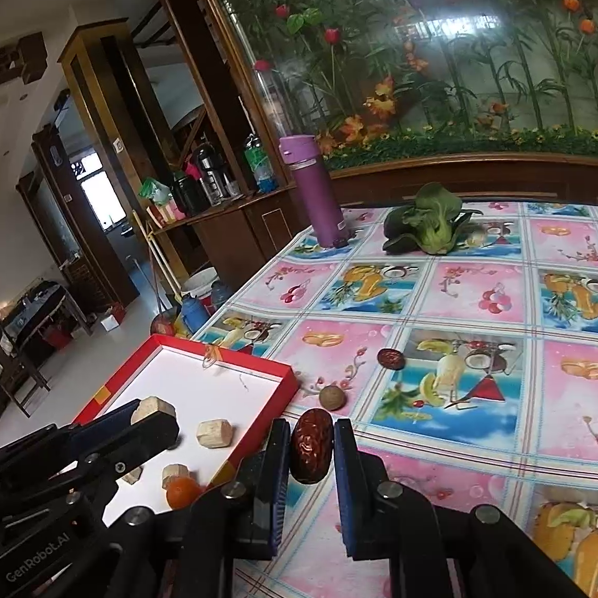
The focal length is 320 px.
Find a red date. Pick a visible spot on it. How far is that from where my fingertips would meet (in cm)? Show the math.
Where the fingertips would meet: at (313, 433), depth ~ 12.9 cm
Red date: at (310, 445), depth ~ 11.3 cm
Ahead = object depth - fingertip depth = 11.3 - 12.9 = -1.6 cm
Right of the fingertips ~ -0.1 cm
Down from the fingertips ~ 0.0 cm
Total distance = sqrt(ahead**2 + right**2 + down**2) = sqrt((-1.6)**2 + (-0.1)**2 + 0.0**2) = 1.6 cm
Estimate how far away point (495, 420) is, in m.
0.222
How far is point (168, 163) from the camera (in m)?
1.827
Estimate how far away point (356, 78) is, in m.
0.980
